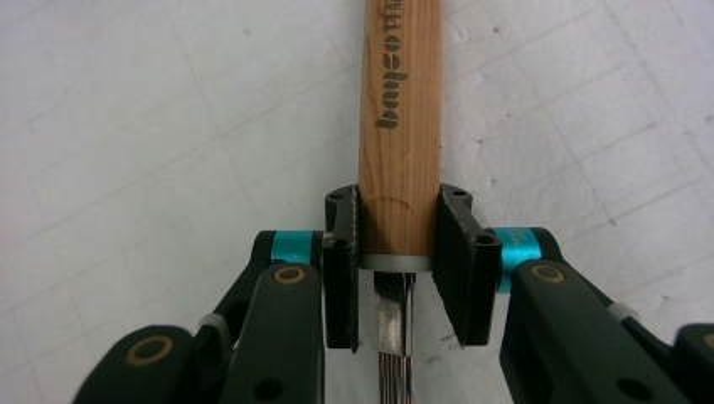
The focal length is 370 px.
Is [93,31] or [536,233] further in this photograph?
[93,31]

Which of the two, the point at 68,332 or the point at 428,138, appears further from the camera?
the point at 68,332

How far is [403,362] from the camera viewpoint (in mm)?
98

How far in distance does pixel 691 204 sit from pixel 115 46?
186 mm

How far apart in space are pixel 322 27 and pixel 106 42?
7.9 cm

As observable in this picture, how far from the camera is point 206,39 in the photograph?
12.4cm

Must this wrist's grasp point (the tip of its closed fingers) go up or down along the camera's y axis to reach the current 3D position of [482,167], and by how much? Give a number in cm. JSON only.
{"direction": "up", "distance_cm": 1.8}

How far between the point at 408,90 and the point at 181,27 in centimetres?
9.0

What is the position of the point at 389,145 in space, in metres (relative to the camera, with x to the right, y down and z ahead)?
(0.008, -0.013, 0.086)

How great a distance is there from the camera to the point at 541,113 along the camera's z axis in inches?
4.11

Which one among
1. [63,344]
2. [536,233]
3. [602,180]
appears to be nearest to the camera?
[536,233]

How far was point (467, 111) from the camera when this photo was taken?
0.108 meters

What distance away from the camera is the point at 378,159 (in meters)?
0.087

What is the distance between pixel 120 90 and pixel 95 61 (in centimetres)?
1.6

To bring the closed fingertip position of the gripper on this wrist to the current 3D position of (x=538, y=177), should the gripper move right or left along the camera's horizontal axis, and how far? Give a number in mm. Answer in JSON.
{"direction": "right", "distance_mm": 42}

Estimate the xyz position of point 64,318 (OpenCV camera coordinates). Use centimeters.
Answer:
(-9.7, 3.9, 12.1)

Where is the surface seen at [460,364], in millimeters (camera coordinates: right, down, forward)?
(29, 45, 101)

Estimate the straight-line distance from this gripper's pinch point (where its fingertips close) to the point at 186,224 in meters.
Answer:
0.064

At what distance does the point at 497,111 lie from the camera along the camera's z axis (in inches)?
4.19

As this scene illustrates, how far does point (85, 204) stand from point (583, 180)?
0.158 m

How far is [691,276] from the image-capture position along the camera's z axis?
9.4cm

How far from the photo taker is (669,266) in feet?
0.311

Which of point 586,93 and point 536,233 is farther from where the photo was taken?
point 586,93

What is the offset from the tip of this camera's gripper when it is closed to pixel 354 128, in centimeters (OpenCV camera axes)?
(-0.9, -3.1, 0.0)

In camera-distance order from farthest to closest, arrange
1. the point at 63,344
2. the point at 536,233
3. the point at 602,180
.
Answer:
the point at 63,344
the point at 602,180
the point at 536,233

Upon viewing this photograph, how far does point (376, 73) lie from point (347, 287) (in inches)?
2.00

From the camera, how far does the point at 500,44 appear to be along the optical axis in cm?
10.8
